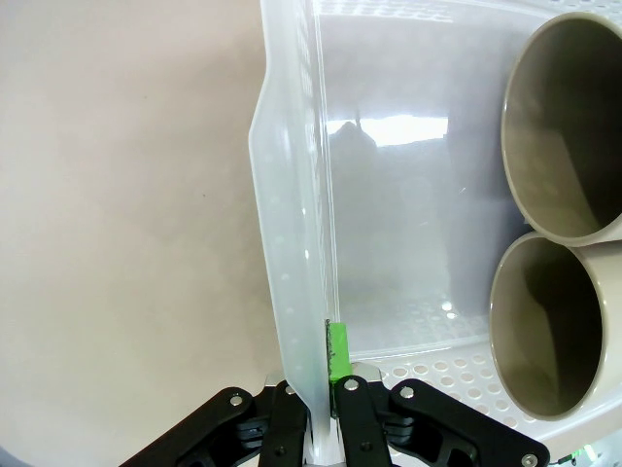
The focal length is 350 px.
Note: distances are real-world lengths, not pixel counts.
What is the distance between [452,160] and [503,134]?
0.098 feet

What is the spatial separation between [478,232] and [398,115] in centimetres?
7.9

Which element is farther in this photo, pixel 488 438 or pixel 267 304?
pixel 267 304

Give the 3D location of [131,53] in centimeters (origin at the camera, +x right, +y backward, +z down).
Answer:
(-7.8, -13.1, -8.5)

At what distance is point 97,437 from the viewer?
211 mm

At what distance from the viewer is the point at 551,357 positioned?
148 mm

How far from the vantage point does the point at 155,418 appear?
0.21 m

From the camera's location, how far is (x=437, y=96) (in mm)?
150

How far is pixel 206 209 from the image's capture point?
16.1cm

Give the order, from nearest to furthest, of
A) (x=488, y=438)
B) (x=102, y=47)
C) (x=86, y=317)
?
1. (x=488, y=438)
2. (x=102, y=47)
3. (x=86, y=317)

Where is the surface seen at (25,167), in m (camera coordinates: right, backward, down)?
(-0.145, -0.141, -0.038)

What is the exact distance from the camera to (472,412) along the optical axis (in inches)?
3.09

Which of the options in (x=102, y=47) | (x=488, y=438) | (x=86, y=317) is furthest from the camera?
(x=86, y=317)

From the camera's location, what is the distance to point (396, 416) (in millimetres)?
88

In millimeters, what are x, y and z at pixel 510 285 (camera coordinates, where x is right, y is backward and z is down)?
(113, -168, 24)

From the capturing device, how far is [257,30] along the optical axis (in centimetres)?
13.5

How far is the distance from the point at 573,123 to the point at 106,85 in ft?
0.76

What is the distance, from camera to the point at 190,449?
7.3 cm

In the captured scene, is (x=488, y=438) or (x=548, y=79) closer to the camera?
(x=488, y=438)

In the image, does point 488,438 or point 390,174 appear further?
point 390,174

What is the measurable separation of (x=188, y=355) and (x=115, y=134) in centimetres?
12.6

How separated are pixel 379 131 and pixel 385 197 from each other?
3.3 centimetres

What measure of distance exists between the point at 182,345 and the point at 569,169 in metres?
0.23
